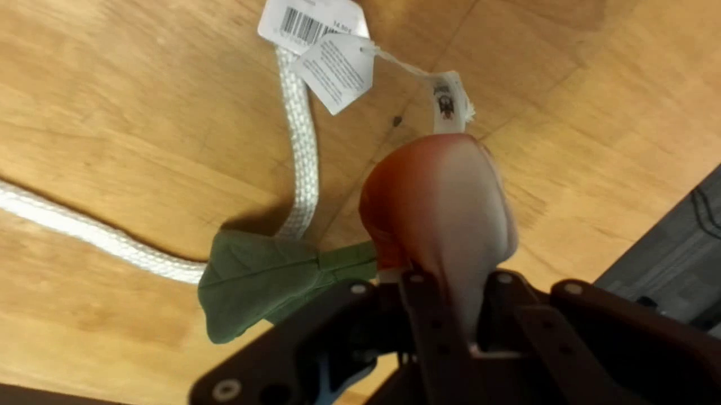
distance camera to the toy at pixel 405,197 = 14 cm.
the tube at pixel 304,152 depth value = 23 cm.
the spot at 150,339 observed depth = 30 cm.
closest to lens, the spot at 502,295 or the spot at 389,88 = The spot at 502,295.
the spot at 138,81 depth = 20 cm.
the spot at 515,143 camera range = 26 cm.
